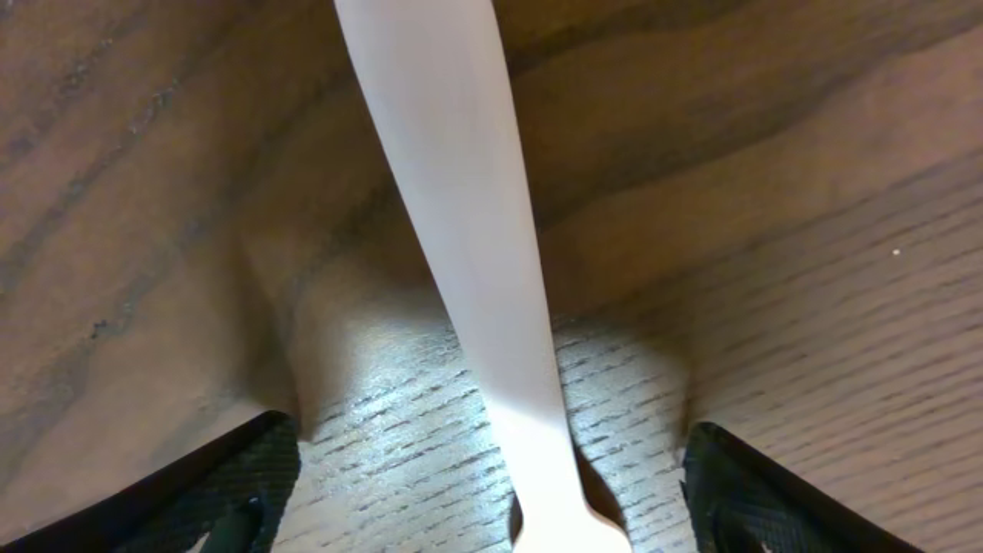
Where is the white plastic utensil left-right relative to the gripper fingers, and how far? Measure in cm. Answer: left 0.9
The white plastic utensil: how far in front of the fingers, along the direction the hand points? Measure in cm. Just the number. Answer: 1.0
